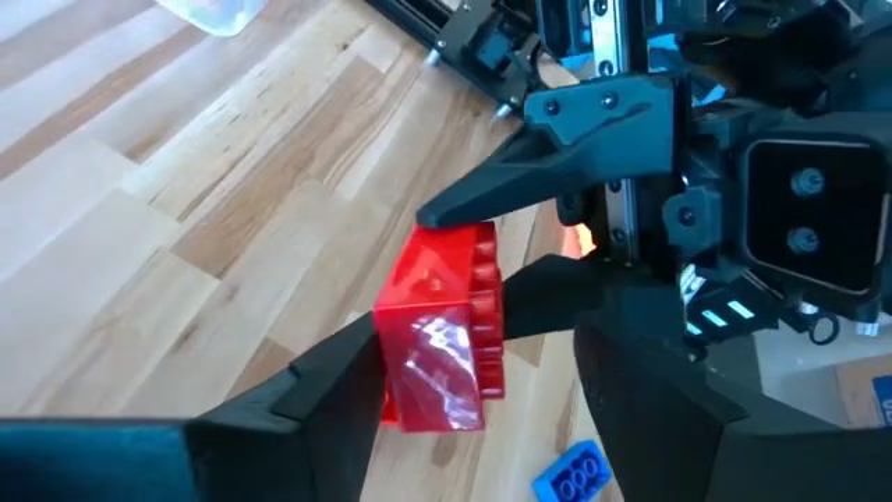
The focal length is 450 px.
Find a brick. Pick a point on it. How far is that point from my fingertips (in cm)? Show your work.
Where the fingertips would meet: pixel (491, 334), depth: about 11.0 cm
Brick: pixel (442, 328), depth: about 9.5 cm
Forward = object depth - fingertip depth = 9.5 - 11.0 = -1.5 cm
Right of the fingertips: about -1.2 cm
Down from the fingertips: about -0.4 cm
Total distance = sqrt(forward^2 + right^2 + down^2) = sqrt((-1.5)^2 + (-1.2)^2 + (-0.4)^2) = 2.0 cm
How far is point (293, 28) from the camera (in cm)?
44.0
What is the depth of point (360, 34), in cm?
48.5
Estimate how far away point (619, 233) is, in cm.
17.1
